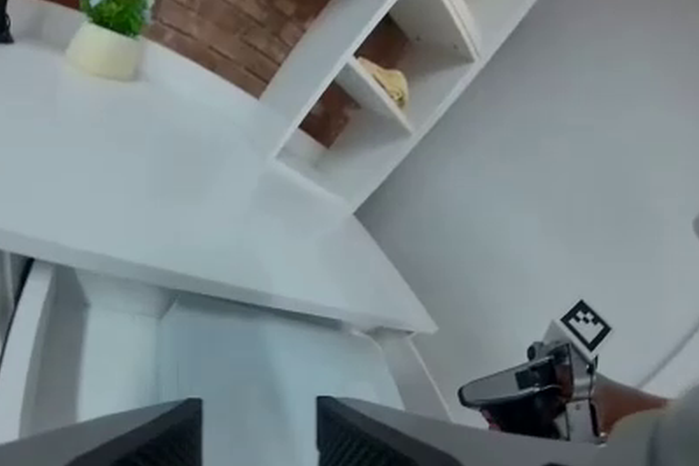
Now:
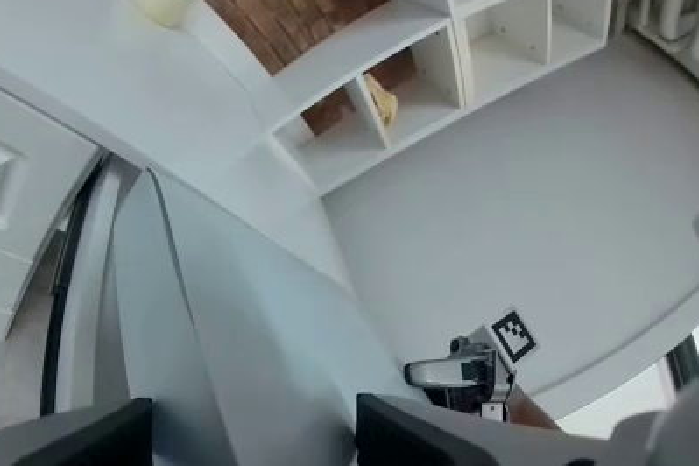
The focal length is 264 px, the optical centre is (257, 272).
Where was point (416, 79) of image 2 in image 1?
[412, 49]
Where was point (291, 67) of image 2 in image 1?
[274, 82]
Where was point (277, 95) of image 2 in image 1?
[270, 117]
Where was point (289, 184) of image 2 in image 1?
[314, 210]
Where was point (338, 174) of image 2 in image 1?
[367, 180]
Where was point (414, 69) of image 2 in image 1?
[405, 39]
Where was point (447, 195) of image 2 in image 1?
[494, 165]
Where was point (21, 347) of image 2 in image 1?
hidden
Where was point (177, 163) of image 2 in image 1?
[122, 233]
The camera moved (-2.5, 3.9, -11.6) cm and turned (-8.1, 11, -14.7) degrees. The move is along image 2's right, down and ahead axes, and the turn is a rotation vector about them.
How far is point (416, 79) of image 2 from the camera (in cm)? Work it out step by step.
Same point in image 1: (412, 49)
Lens distortion: too large to triangulate
Depth by eye ≈ 66.3 cm
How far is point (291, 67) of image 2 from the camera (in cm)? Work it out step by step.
Same point in image 1: (274, 82)
Lens distortion: too large to triangulate
Depth by eye ≈ 61.5 cm
